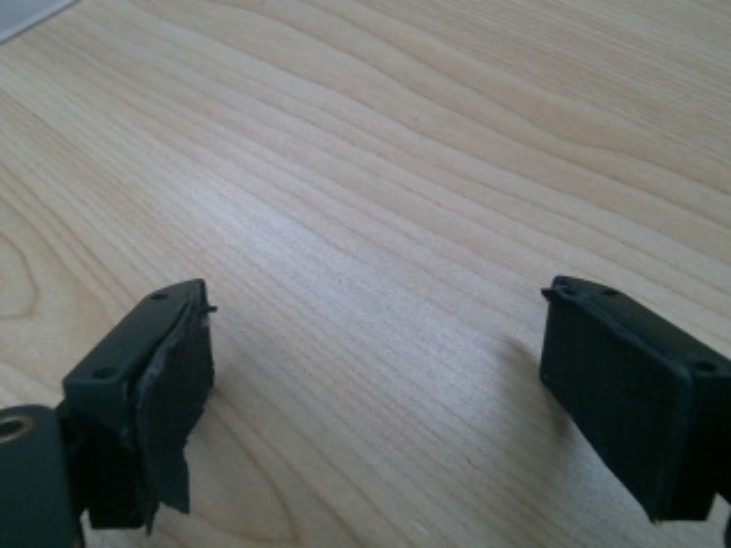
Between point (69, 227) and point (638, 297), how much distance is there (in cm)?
14.0

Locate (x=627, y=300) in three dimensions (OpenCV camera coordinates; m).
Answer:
(0.042, 0.004, 0.082)

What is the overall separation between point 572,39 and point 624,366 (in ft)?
0.441

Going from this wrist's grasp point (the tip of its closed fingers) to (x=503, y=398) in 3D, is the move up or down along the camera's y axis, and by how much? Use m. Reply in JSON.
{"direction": "down", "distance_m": 0.020}

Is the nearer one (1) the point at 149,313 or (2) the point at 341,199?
(1) the point at 149,313

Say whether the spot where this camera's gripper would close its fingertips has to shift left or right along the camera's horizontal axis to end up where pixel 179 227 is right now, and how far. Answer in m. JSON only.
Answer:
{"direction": "left", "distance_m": 0.049}

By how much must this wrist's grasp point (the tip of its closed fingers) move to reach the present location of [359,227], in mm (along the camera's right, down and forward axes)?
(-4, -18, 13)

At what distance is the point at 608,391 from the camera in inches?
2.96

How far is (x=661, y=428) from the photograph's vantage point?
65 mm

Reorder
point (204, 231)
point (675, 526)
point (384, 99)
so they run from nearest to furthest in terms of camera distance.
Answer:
point (675, 526)
point (204, 231)
point (384, 99)

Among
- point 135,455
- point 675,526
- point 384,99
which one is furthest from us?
point 384,99

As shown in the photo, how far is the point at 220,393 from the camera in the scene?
0.341 ft

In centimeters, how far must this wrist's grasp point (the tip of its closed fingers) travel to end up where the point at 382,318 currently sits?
0.4

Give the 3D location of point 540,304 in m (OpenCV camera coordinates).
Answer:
(0.040, 0.007, 0.118)

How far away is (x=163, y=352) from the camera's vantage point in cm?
6.8

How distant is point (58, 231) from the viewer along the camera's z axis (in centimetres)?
12.1

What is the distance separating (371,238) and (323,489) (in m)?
0.059

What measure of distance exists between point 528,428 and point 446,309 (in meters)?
0.030

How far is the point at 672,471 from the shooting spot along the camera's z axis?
0.211 ft

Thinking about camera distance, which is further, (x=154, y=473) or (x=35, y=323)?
(x=35, y=323)

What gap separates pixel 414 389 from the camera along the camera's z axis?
10.6 centimetres

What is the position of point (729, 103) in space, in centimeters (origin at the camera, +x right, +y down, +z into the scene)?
(10.9, -5.1, 15.4)

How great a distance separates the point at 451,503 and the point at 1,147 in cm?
14.8

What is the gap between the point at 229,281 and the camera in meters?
0.116

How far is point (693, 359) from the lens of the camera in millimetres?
64

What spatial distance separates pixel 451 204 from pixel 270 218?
4.7 cm

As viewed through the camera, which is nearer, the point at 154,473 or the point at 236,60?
the point at 154,473
